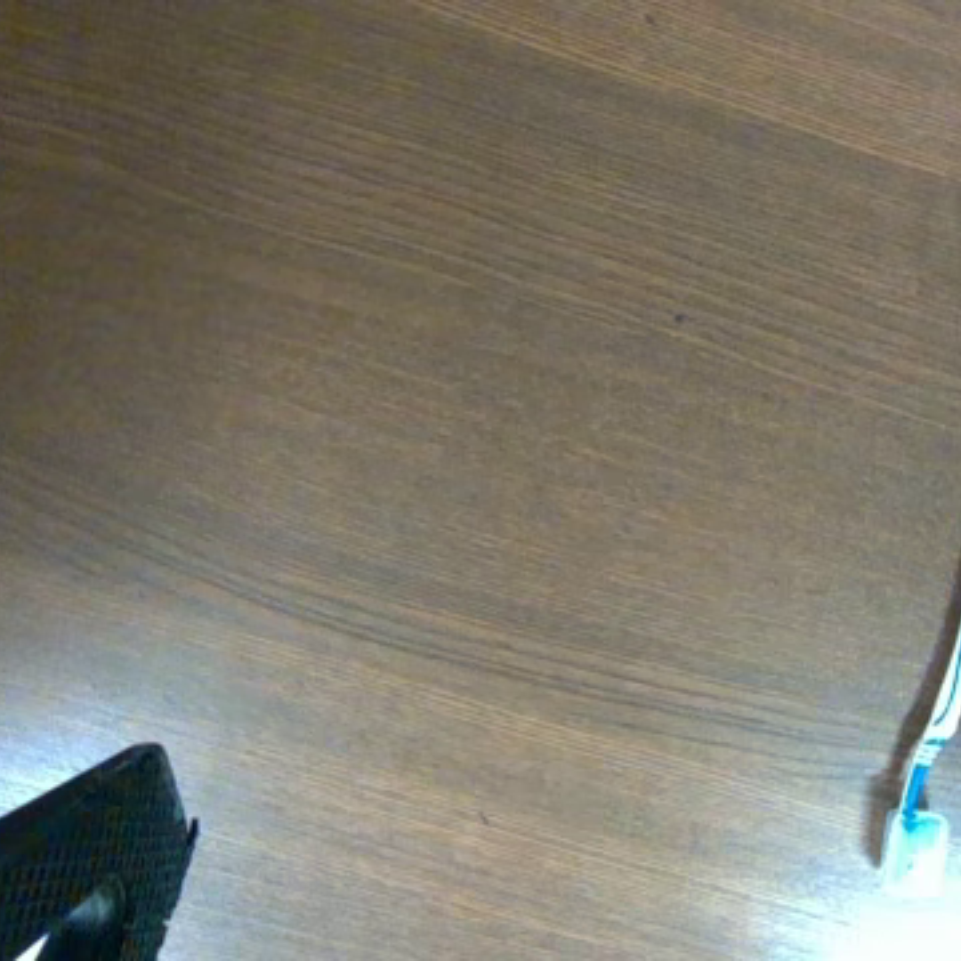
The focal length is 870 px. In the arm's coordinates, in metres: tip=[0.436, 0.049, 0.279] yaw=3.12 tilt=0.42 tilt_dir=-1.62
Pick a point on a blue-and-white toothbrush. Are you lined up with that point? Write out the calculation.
Blue-and-white toothbrush: pixel (914, 850)
Going straight down, the gripper lands at: (594, 534)
Gap right in the picture: about 0.146 m
Gap up in the picture: about -0.142 m
Picture right, in the arm's axes = (cos(yaw), sin(yaw)) = (cos(3.12), sin(3.12)) = (-1.000, 0.022)
Picture up, in the arm's axes = (-sin(yaw), cos(yaw)) = (-0.022, -1.000)
Move = gap right * picture right + gap up * picture up = 0.146 * (-1.000, 0.022) + (-0.142) * (-0.022, -1.000) = (-0.143, 0.145) m
Target = tip + move = (0.436, 0.049) + (-0.143, 0.145) = (0.293, 0.194) m
Distance to move = sqrt((-0.143)^2 + 0.145^2) = 0.204 m
Lined up (within 0.02 m)? 0.204 >= 0.02, so no
